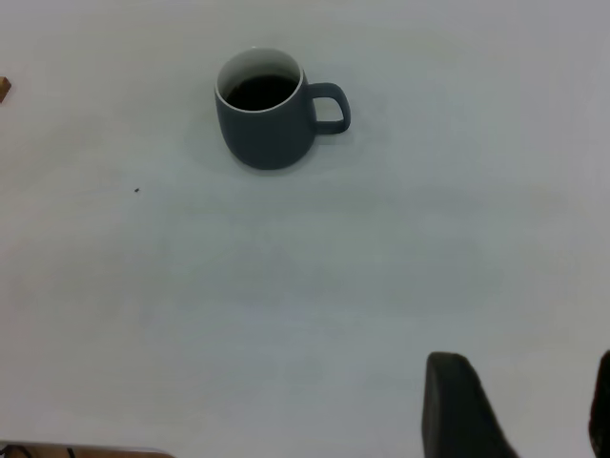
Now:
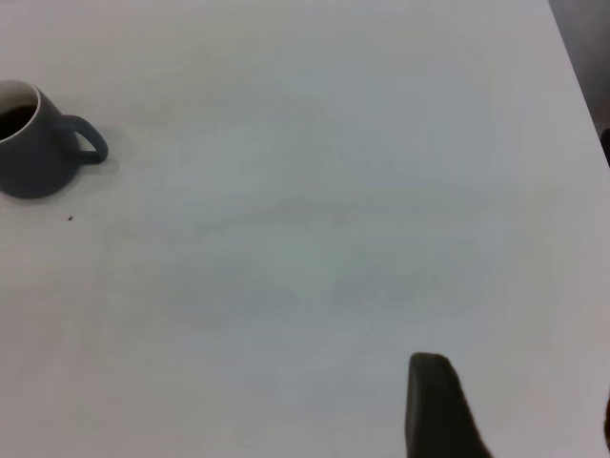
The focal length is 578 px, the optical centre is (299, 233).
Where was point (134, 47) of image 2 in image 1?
[207, 31]
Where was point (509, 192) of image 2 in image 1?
[577, 200]
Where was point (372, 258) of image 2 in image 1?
[429, 256]
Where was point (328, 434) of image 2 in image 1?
[373, 427]
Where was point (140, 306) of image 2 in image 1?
[197, 285]
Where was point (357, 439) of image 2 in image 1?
[403, 435]
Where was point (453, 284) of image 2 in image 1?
[511, 290]
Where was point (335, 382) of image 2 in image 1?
[384, 376]
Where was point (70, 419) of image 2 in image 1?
[124, 387]
